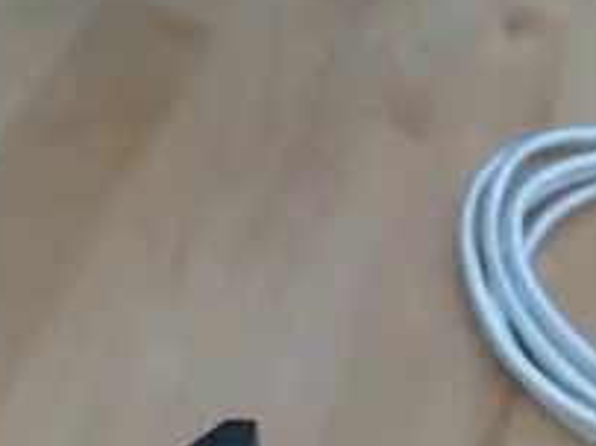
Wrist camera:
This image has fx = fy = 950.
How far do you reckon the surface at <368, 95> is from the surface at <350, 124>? 19 mm.
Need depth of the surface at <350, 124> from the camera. 374 mm.
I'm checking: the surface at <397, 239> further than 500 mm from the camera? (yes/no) No.
